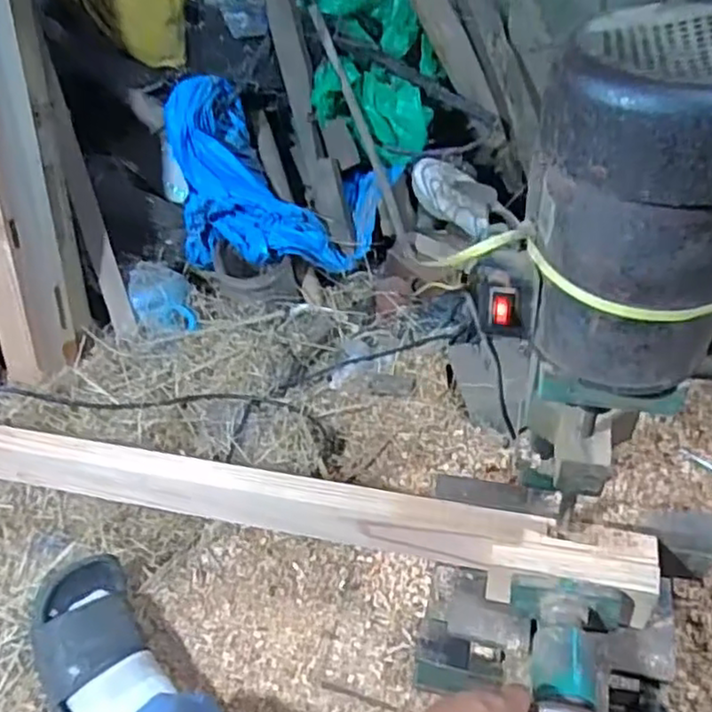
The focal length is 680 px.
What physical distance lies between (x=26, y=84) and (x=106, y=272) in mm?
371

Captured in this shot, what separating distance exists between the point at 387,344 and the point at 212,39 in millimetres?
716

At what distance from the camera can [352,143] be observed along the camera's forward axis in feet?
4.318

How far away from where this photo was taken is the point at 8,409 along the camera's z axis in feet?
3.648

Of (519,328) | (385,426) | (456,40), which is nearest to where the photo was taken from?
(519,328)

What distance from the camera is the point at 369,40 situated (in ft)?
4.262

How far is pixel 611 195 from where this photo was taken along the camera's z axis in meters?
0.358

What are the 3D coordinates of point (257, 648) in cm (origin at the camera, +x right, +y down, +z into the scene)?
(-12.6, 37.5, 87.8)

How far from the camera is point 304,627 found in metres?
0.870

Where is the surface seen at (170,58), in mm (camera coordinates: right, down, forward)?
(-365, -587, 1348)

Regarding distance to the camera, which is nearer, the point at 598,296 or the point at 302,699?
the point at 598,296

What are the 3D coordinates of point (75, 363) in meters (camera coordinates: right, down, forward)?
(-0.498, 0.013, 1.217)

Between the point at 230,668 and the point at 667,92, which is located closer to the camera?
the point at 667,92

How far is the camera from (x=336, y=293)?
1336mm

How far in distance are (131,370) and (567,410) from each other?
2.749ft

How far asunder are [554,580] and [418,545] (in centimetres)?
14.3

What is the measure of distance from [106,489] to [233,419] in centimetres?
30.2

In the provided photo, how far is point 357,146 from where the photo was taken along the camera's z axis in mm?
1316

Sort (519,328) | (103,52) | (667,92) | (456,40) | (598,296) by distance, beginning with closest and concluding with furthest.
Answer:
(667,92) < (598,296) < (519,328) < (456,40) < (103,52)

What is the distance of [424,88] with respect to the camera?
1.312m

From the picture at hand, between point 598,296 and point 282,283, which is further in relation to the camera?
point 282,283

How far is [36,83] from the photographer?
112.6 cm

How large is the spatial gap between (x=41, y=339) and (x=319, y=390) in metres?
0.492
